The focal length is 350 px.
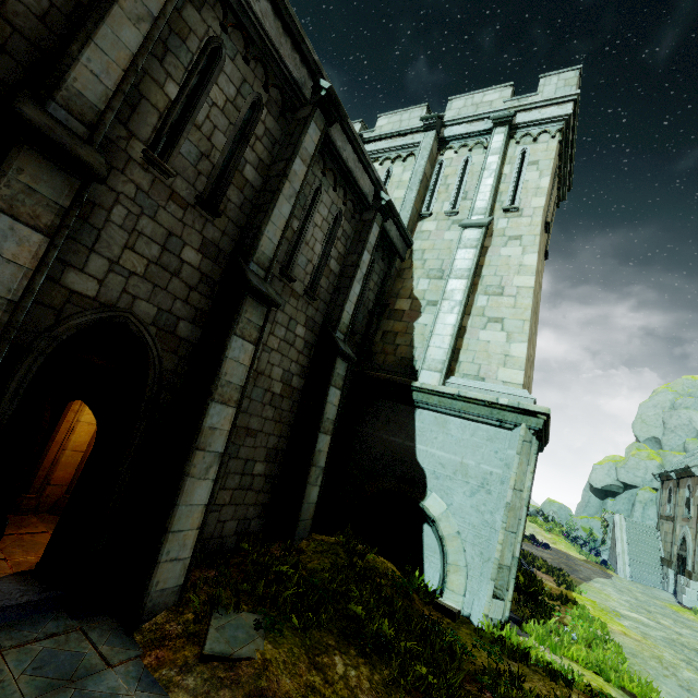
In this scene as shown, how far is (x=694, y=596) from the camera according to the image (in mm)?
18266

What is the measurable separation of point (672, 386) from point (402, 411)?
43.6m

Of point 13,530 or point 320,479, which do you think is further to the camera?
point 320,479

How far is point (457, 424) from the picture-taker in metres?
9.09

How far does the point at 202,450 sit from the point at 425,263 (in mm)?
9288

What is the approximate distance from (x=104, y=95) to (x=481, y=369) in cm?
920

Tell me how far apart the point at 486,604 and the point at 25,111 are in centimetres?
1050

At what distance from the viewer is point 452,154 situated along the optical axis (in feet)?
43.5

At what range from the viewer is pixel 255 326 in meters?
6.29

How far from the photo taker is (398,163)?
14.4 meters

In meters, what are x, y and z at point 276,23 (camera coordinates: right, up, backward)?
(-1.34, 6.03, -6.46)

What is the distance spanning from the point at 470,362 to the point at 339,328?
3.79 metres

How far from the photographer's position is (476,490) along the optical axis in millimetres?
8367

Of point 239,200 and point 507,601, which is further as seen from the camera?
point 507,601

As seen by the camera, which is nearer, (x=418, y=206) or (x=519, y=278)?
(x=519, y=278)

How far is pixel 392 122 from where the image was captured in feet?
49.7

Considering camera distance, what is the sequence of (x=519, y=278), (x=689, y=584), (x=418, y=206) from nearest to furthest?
(x=519, y=278) < (x=418, y=206) < (x=689, y=584)

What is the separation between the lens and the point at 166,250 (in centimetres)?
551

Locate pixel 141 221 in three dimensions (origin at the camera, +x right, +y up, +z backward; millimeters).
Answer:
(-3074, 1880, -5164)

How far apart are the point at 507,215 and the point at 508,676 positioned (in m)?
11.4

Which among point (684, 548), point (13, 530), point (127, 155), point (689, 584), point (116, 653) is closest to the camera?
point (116, 653)

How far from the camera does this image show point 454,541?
26.8ft

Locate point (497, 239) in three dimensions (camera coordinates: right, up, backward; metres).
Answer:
(4.71, 3.47, -11.04)
